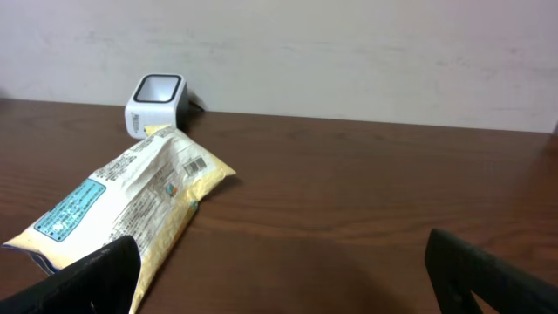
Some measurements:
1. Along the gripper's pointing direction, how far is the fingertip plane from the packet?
158 mm
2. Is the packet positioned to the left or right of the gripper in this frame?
left
